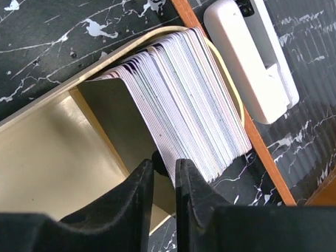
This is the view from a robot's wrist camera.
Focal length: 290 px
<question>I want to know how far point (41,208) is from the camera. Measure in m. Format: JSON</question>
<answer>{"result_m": 0.185}</answer>
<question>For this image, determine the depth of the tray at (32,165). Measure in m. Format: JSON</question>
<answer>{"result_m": 0.179}</answer>
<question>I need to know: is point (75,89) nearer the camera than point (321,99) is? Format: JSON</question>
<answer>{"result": true}</answer>
